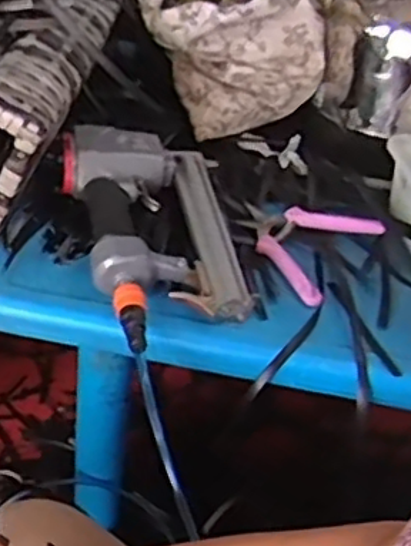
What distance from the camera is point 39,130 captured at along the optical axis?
661 mm

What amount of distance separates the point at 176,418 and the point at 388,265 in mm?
554

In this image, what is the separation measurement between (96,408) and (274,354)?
0.262m

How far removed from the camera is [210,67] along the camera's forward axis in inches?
36.67

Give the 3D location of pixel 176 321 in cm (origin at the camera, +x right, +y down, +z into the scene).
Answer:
(-2.7, 4.4, 71.0)

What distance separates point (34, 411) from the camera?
1.249 m

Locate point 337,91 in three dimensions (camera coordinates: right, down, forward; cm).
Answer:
(14.8, -20.5, 96.2)

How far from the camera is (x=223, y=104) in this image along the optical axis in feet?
3.007

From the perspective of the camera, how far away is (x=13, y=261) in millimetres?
738

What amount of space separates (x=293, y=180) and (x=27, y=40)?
1.096ft

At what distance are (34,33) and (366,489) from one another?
90.2 cm

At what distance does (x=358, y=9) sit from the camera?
92.9cm

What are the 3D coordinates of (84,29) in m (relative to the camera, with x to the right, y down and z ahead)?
(-0.117, -0.233, 0.785)

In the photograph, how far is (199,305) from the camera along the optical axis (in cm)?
71.4

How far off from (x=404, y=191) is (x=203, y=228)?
21.6cm

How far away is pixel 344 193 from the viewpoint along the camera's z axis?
2.988 feet

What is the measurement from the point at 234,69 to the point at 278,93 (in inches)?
2.28

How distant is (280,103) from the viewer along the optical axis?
94.5cm
